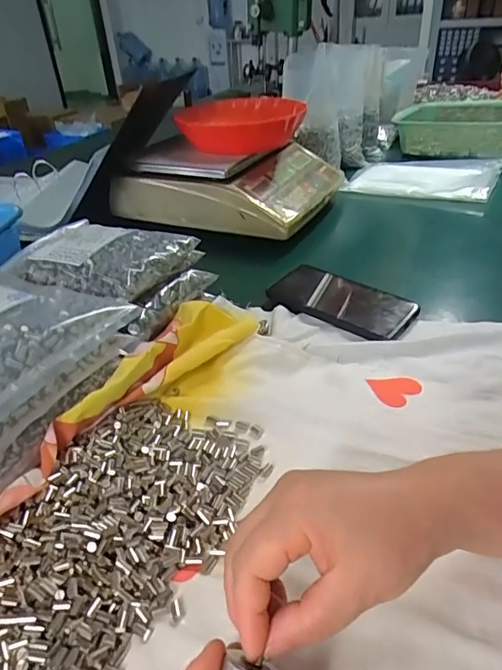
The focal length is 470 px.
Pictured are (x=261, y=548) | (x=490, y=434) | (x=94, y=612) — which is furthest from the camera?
(x=490, y=434)

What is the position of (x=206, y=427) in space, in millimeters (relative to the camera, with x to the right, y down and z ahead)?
(-38, 79, 401)

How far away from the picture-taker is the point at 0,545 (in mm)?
303

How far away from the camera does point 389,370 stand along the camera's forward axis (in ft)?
1.45

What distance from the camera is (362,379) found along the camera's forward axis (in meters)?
0.43

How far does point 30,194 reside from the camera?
86.2 centimetres

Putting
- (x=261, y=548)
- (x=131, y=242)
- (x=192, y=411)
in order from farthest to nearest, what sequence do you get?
1. (x=131, y=242)
2. (x=192, y=411)
3. (x=261, y=548)

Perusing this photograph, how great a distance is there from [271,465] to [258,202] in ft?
1.40

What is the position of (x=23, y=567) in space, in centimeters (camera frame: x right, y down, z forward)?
(-13.9, 14.2, 28.7)

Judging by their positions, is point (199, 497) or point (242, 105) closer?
point (199, 497)

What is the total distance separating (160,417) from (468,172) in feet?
2.40

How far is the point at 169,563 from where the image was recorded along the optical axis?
298mm

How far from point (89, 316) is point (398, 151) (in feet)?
3.04

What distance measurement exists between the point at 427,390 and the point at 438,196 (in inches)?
19.93

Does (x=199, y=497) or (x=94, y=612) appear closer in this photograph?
(x=94, y=612)

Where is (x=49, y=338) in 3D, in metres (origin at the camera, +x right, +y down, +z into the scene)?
(-0.151, 0.003, 0.352)

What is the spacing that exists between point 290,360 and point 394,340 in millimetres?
106

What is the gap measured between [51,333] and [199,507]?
169 millimetres

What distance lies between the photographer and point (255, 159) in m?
0.71

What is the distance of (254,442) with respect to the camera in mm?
383

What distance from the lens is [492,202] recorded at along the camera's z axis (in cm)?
76.7

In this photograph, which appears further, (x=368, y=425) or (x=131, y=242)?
(x=131, y=242)

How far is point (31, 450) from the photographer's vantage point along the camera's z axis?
1.144 ft
